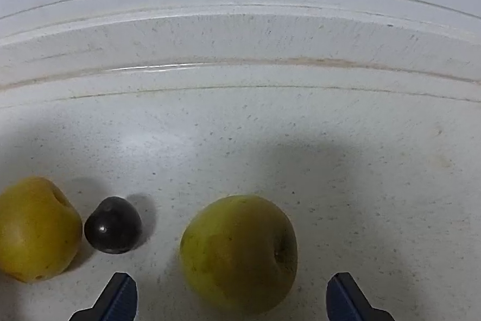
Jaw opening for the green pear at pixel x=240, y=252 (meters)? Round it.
around 0.05 m
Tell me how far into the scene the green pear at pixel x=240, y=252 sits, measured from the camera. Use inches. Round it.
around 5 in
